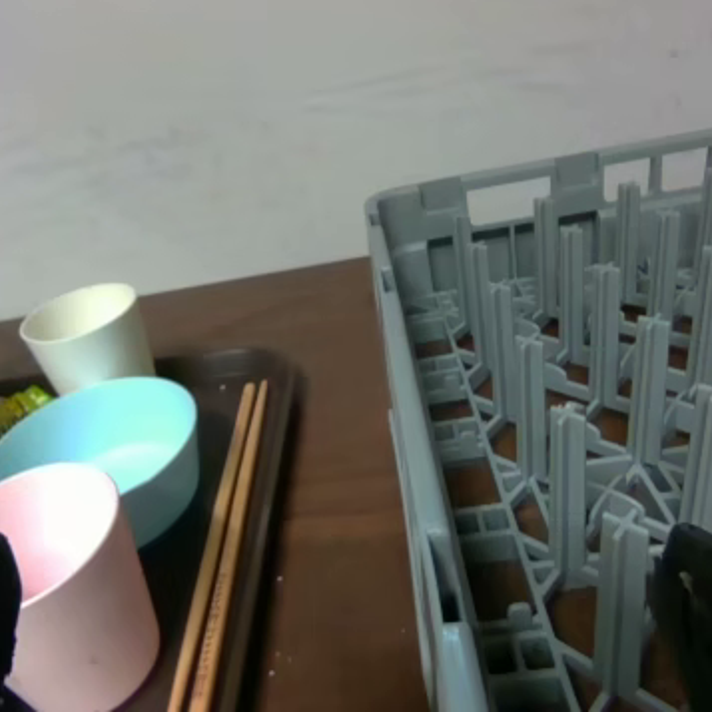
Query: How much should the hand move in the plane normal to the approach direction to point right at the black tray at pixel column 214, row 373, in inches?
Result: left by 3.3, down by 5.6
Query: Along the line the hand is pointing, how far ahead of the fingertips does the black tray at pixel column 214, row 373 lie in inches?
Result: 13.9
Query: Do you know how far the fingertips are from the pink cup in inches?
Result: 6.9
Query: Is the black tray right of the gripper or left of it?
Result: left
